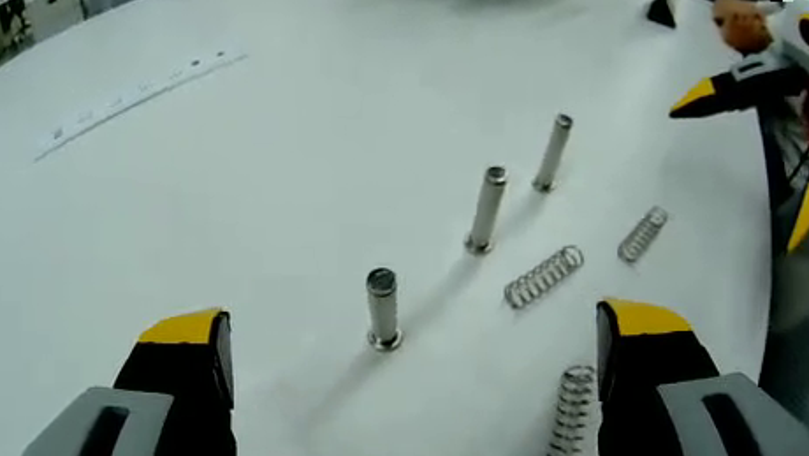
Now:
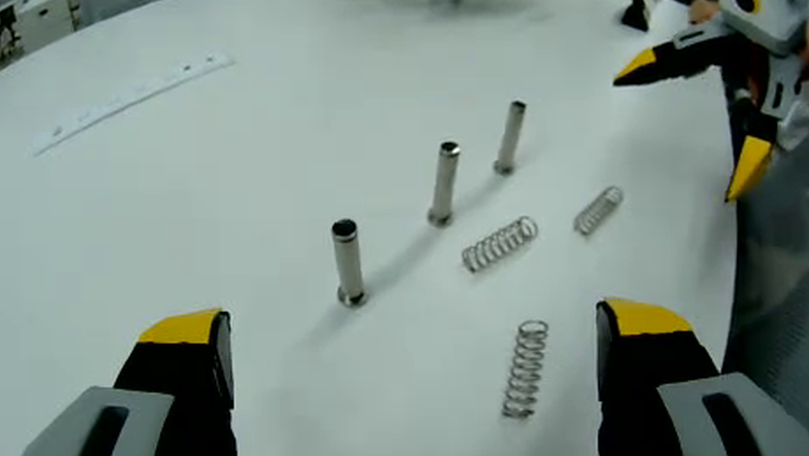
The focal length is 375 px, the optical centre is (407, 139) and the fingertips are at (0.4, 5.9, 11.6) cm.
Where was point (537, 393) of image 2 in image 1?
[580, 442]
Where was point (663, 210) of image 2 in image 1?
[708, 234]
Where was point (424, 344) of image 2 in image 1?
[464, 390]
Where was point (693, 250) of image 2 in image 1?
[741, 281]
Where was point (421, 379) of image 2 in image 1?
[460, 428]
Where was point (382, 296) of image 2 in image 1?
[417, 336]
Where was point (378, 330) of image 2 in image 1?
[414, 375]
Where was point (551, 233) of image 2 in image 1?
[595, 261]
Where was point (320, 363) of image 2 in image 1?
[351, 409]
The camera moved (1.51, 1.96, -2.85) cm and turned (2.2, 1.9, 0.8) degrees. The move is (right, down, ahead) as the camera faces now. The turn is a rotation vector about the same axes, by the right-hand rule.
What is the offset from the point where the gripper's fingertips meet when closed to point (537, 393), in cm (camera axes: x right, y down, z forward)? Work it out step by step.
In image 1: (580, 442)
Lens distortion: too large to triangulate
Depth by eye ≈ 14.7 cm
Right of the camera ≈ 6.4 cm
Down from the camera ≈ 12.6 cm
From the fingertips = (right, down, depth) − fingertips = (6.4, 12.6, 14.7) − (0.4, 5.9, 11.6) = (6.0, 6.7, 3.1) cm
Would the fingertips close on that exact spot? no
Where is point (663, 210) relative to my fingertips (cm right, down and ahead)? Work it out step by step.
In image 1: (708, 234)
Lens distortion: too large to triangulate
Depth by eye ≈ 25.4 cm
Right of the camera ≈ 21.2 cm
Down from the camera ≈ 5.8 cm
From the fingertips = (right, down, depth) − fingertips = (21.2, 5.8, 25.4) − (0.4, 5.9, 11.6) = (20.8, -0.1, 13.8) cm
Would the fingertips close on that exact spot? no
